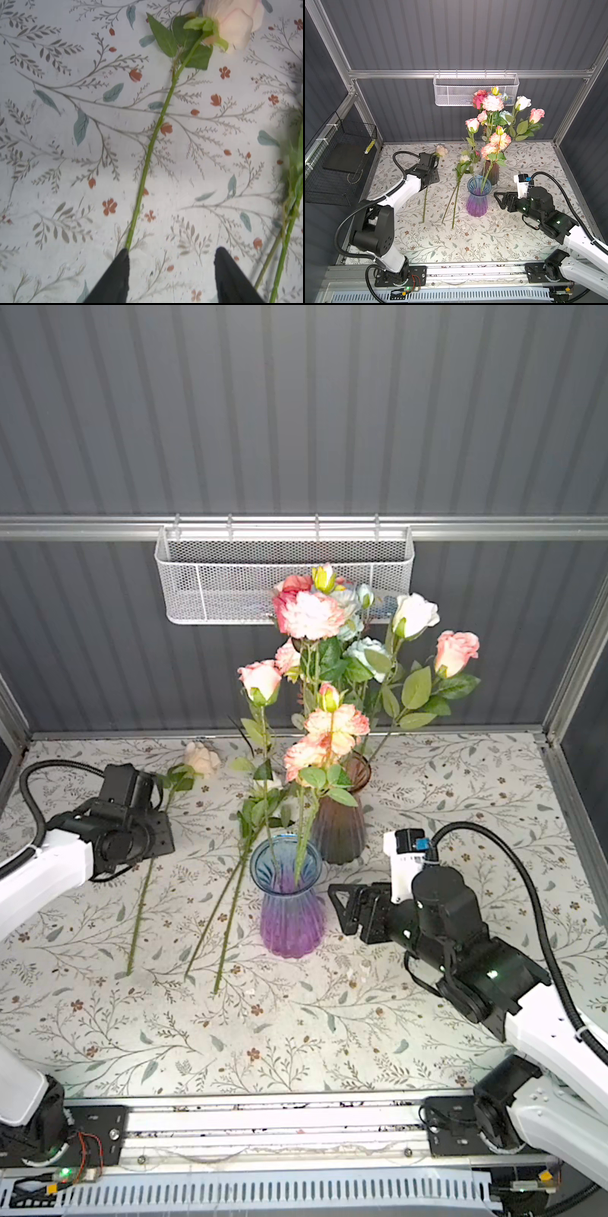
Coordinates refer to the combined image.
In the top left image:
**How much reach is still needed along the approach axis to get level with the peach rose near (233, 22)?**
7.4 inches

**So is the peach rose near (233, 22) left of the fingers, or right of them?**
right

